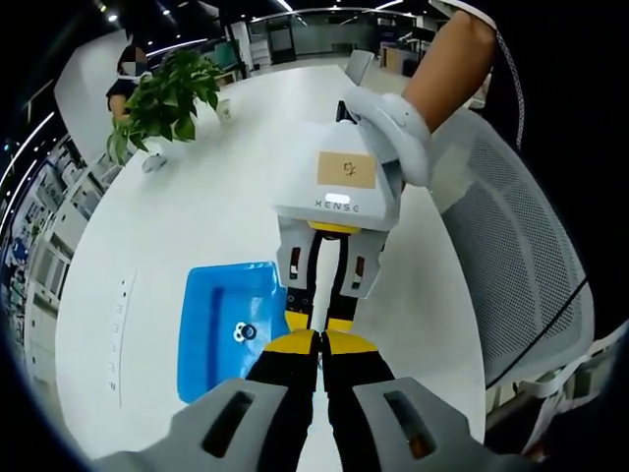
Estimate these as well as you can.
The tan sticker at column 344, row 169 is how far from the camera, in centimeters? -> Around 8.7 cm
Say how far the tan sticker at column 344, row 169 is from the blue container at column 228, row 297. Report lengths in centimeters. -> Around 24.0 cm
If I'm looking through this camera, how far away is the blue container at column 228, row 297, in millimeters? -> Around 253 mm
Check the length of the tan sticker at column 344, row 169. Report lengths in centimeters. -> Around 2.5 cm
